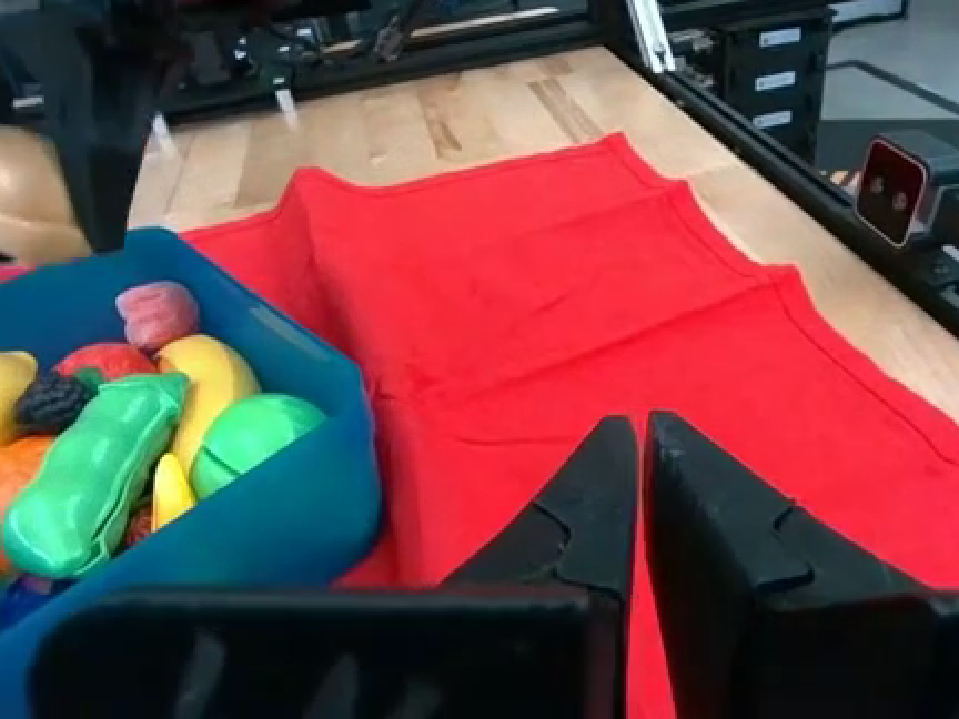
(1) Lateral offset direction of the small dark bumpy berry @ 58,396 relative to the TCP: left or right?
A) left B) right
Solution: A)
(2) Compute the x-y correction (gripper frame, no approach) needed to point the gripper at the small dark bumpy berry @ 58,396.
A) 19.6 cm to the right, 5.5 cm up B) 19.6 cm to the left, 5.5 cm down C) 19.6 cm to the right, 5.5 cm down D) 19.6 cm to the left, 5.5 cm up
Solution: B)
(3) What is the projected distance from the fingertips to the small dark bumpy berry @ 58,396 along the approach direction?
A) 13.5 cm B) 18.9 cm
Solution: A)
